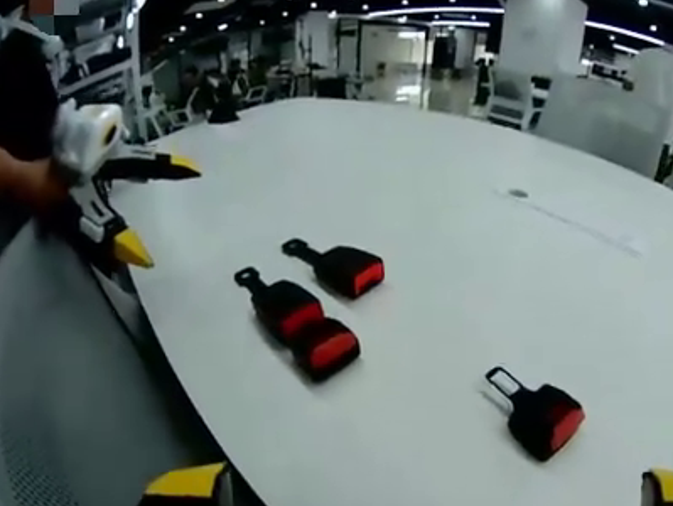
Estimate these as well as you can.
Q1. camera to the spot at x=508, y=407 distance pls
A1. 0.241 meters.

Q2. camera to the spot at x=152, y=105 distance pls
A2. 4.246 meters.

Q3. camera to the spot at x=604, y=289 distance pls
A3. 0.352 meters.

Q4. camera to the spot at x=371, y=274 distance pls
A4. 0.377 meters.

